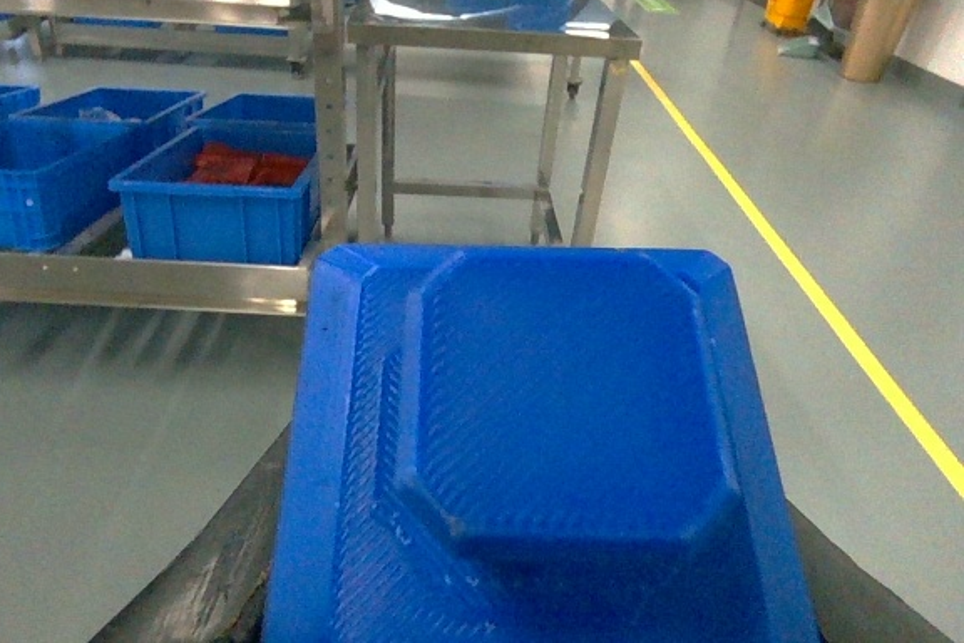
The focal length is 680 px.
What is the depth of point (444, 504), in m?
0.06
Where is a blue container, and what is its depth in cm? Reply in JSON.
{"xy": [531, 459], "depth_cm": 6.2}
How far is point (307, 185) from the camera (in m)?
1.31
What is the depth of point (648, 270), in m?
0.07
